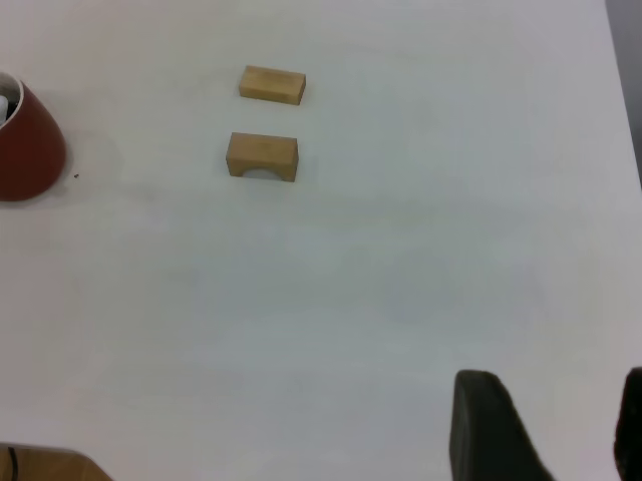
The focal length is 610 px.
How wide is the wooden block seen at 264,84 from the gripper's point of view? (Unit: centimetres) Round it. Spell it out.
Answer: three centimetres
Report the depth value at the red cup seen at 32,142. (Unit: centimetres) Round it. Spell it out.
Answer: fifty-two centimetres
